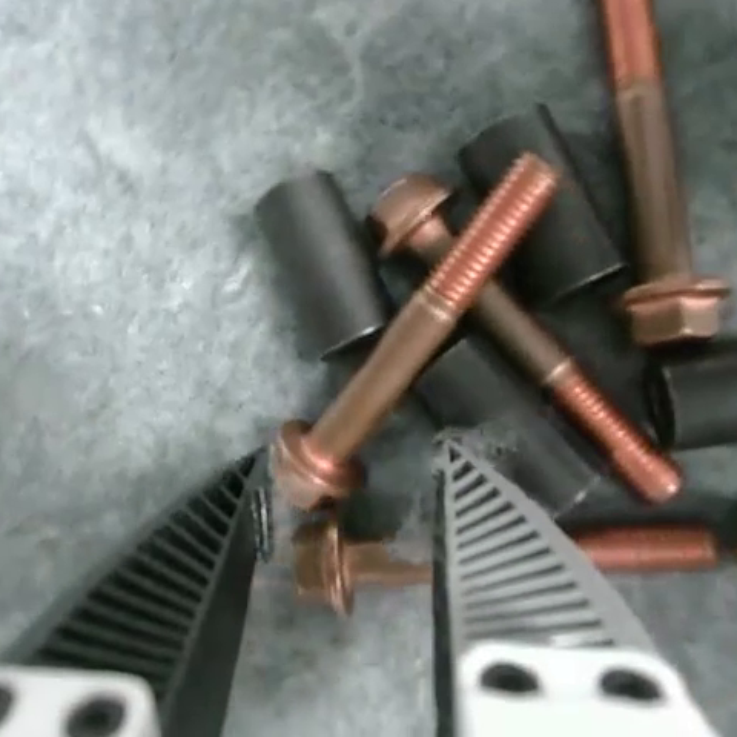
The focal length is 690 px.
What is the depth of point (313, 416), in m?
0.140
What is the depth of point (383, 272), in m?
0.137
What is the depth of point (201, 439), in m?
0.145
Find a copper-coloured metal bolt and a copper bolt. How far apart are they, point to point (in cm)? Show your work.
Copper-coloured metal bolt: at (313, 467), depth ≈ 12.7 cm
Copper bolt: at (333, 564), depth ≈ 12.5 cm
Difference across the image ≈ 1.8 cm
Depth difference = 12.7 - 12.5 = 0.2 cm
Distance = √(difference across the image² + depth difference²) = √(1.8² + 0.2²) = 1.8 cm
